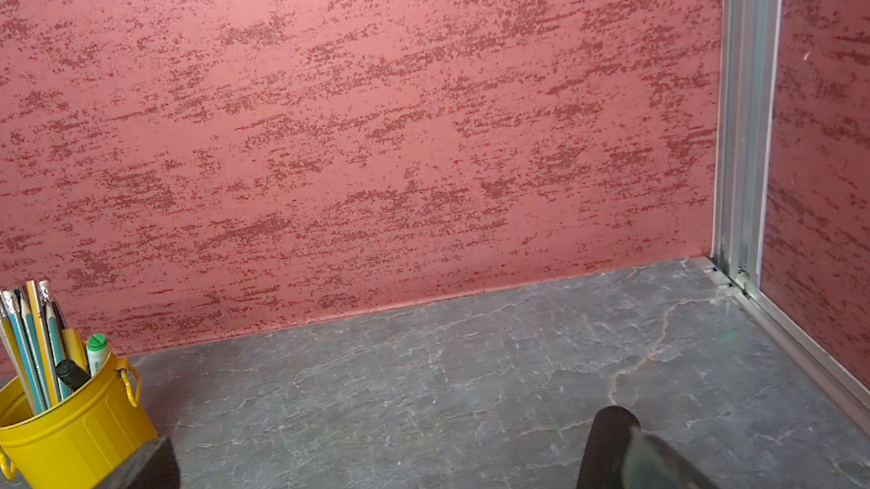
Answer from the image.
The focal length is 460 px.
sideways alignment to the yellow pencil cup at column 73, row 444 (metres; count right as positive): -0.262
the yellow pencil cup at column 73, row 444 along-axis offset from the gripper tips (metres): 0.181
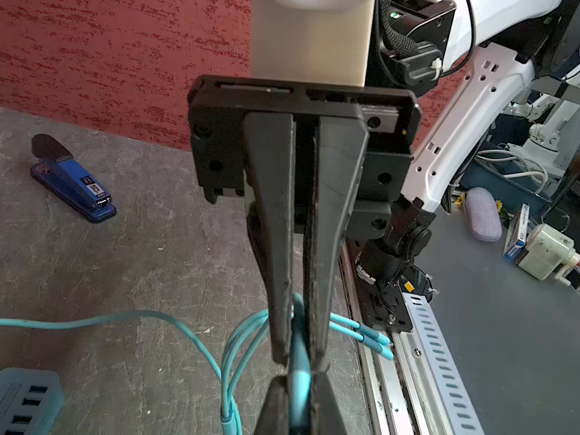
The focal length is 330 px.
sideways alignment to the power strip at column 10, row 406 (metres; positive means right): -0.225
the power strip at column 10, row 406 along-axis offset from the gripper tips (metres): 0.100
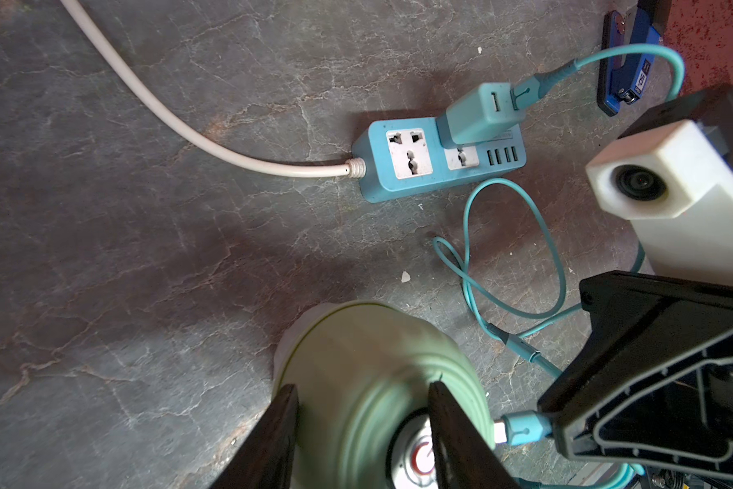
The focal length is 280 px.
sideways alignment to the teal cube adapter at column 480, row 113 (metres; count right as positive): 0.076
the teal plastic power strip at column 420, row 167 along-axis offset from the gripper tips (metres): 0.146
